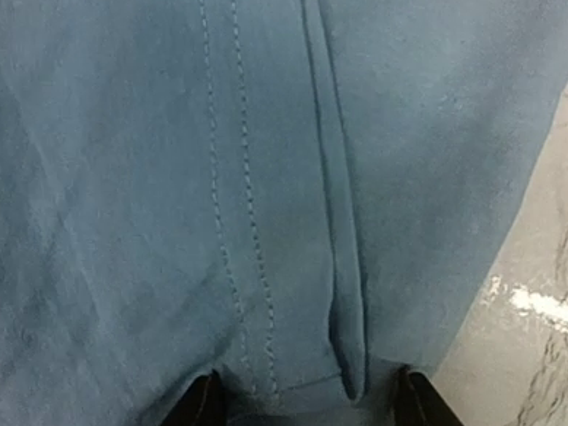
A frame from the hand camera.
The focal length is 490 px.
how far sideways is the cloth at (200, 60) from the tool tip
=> 2.3cm to the left
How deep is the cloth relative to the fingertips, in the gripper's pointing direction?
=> 3.6cm
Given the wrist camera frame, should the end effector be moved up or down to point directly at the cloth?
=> Up
